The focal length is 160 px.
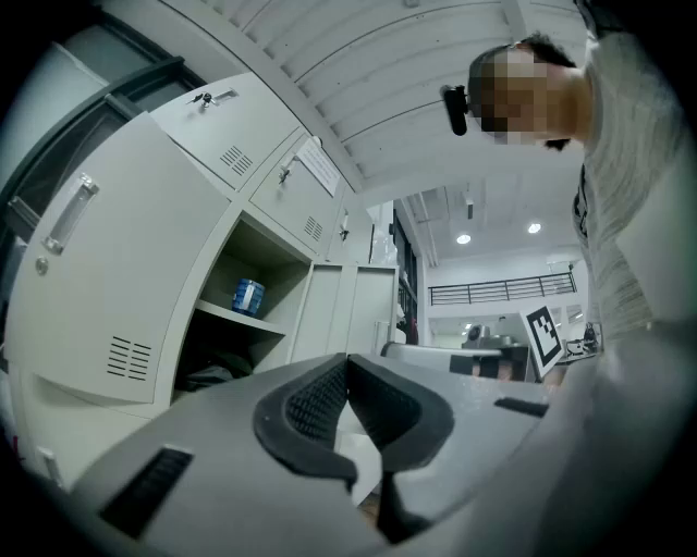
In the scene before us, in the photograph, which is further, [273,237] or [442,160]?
[442,160]

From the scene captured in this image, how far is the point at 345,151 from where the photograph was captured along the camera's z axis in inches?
58.88

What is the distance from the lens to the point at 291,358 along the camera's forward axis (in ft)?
1.28

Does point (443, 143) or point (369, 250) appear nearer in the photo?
point (369, 250)

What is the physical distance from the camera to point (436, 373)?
7.4cm

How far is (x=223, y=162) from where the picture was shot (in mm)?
271

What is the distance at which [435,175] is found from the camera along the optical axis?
1434 millimetres

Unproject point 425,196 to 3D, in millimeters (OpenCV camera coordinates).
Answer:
(2136, -2292, 4084)

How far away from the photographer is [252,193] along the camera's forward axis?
336mm

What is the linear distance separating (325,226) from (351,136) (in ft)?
4.81

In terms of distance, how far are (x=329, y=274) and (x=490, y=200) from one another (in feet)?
17.10

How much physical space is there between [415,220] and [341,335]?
18.029ft

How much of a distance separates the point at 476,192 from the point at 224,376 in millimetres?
5375

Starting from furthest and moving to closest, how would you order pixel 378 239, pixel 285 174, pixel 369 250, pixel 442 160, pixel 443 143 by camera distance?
pixel 442 160
pixel 443 143
pixel 378 239
pixel 369 250
pixel 285 174

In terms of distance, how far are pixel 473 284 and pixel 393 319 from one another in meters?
6.50

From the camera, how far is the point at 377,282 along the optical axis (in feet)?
1.44

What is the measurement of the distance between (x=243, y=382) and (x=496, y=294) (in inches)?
274.52

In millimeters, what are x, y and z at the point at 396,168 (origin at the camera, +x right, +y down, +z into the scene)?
(536, -1231, 1596)

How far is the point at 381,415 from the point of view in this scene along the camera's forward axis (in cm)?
7.4

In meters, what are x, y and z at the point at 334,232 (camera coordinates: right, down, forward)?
(-0.053, -0.173, 0.603)

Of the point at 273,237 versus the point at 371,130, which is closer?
the point at 273,237

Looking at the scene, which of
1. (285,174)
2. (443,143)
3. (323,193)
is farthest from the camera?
(443,143)

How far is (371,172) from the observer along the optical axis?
169.9cm
